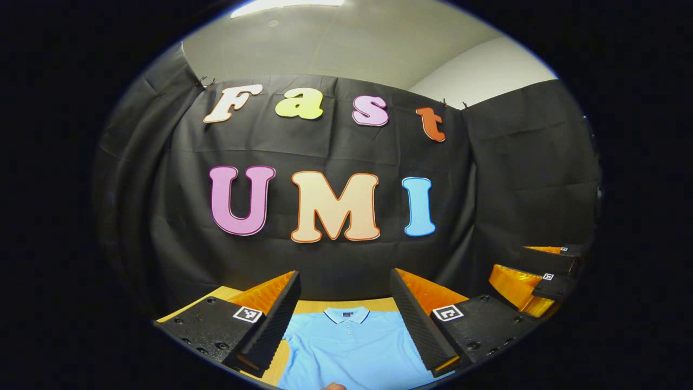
Along the camera's viewing axis, the surface at (445,125) is 32 inches out.
Seen from the camera, the surface at (241,173) lies at a depth of 24 inches.
In camera coordinates, the surface at (228,175) has a depth of 23 inches.
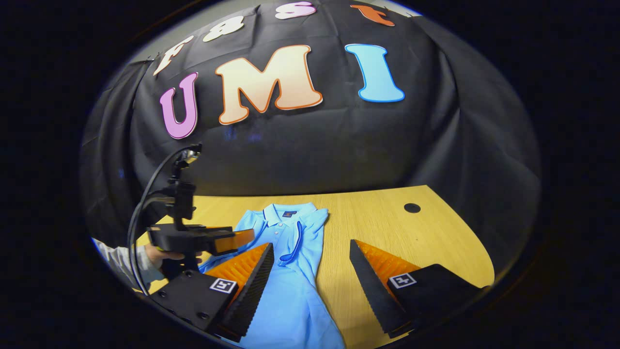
Along the camera's viewing axis, the surface at (367,86) is 16 inches out.
Seen from the camera, the surface at (418,230) lies at a depth of 12 inches.
In camera coordinates, the surface at (427,188) has a depth of 18 inches.
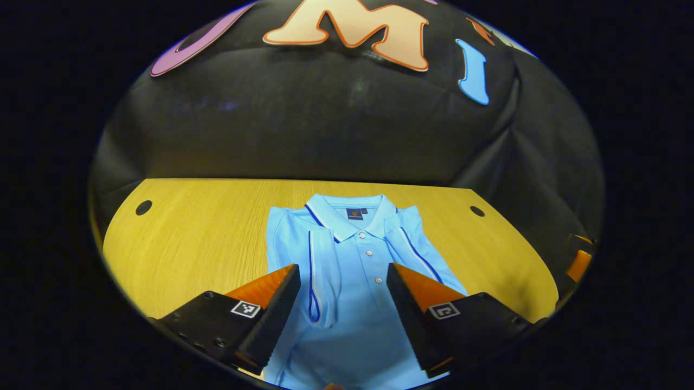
Along the camera's viewing axis, the surface at (368,193) is 15 inches out.
Seen from the camera, the surface at (415,286) lies at a depth of 4 inches.
In camera coordinates, the surface at (307,103) has a depth of 10 inches.
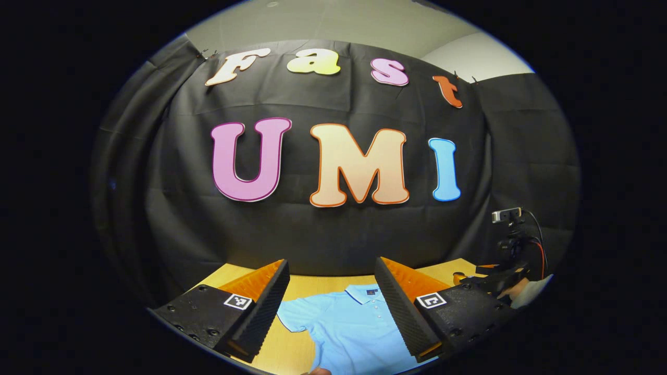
Along the camera's viewing axis, the surface at (442,288) is 3 inches out.
Seen from the camera, the surface at (442,251) lies at a depth of 22 inches.
In camera coordinates, the surface at (382,192) has a depth of 21 inches.
